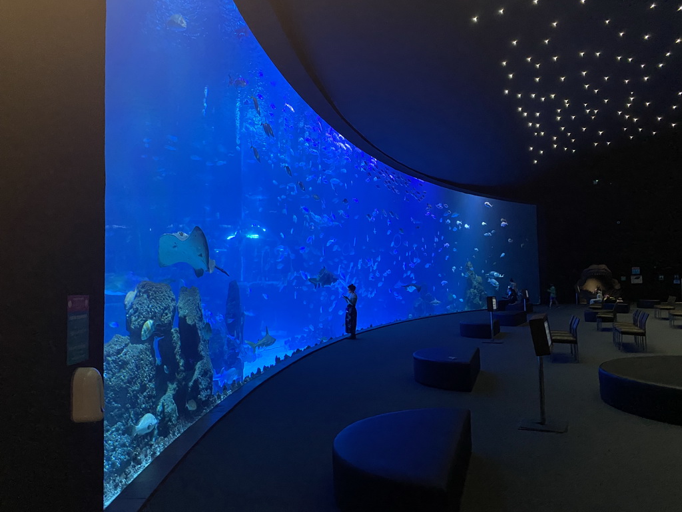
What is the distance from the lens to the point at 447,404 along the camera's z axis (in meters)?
5.43

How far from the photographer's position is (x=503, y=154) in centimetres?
1497

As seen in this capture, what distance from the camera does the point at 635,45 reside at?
8.82 metres

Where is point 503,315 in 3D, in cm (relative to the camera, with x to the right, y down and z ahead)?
(562, 206, 1427)

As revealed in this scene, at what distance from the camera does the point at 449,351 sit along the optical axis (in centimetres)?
696

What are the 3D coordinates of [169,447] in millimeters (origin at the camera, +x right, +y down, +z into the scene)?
(-1750, 1947, 4219)

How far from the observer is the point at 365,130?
1266cm

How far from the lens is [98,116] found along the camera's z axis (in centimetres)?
216

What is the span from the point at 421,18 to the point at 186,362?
713cm

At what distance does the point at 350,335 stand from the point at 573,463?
880 centimetres

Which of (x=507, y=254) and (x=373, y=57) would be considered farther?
(x=507, y=254)

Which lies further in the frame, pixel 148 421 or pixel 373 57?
pixel 373 57

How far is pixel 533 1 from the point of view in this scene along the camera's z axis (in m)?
7.04

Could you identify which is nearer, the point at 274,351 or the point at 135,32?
the point at 135,32

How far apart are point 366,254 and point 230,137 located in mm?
10318

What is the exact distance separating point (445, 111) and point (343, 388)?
8186 millimetres

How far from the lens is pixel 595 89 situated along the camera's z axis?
10.5 m

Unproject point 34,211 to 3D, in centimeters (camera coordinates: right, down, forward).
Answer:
(-124, -18, 168)

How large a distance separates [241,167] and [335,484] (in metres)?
9.37

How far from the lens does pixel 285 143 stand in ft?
45.2

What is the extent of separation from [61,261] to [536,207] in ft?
78.1

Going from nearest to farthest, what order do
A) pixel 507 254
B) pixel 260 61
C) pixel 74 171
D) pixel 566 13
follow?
1. pixel 74 171
2. pixel 566 13
3. pixel 260 61
4. pixel 507 254

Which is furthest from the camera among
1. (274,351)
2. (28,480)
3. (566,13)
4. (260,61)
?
(274,351)
